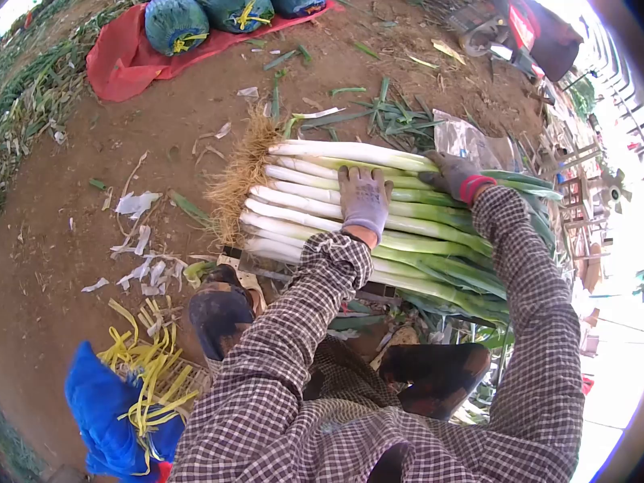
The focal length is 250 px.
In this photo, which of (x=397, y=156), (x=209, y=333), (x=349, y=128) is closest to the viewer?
(x=209, y=333)

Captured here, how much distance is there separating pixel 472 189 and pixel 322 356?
1.823ft

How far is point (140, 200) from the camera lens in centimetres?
71.6

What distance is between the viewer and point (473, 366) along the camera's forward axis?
44.0 centimetres

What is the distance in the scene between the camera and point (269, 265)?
1.968ft

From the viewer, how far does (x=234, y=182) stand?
421 mm

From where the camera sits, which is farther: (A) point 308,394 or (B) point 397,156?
(B) point 397,156

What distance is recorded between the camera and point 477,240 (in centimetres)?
41.2

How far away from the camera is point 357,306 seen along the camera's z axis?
0.825 m

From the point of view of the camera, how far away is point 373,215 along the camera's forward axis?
15.25 inches

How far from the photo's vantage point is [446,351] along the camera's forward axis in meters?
0.536

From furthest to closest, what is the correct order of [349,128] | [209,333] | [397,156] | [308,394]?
[349,128]
[397,156]
[308,394]
[209,333]

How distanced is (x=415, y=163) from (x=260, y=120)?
12.57 inches

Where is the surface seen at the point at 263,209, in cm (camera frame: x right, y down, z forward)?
(-10.6, -5.9, 44.2)

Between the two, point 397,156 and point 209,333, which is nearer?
point 209,333

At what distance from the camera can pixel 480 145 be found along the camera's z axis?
1056 millimetres

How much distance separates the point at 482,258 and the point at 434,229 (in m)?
0.121

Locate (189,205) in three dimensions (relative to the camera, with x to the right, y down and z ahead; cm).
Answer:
(-45.6, -12.9, 76.6)

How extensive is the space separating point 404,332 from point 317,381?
491 mm

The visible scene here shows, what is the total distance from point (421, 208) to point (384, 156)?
0.401 feet

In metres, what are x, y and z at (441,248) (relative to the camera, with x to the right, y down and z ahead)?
(0.224, 0.012, 0.423)

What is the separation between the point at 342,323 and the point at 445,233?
53.3 centimetres

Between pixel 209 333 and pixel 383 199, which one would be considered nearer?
pixel 209 333
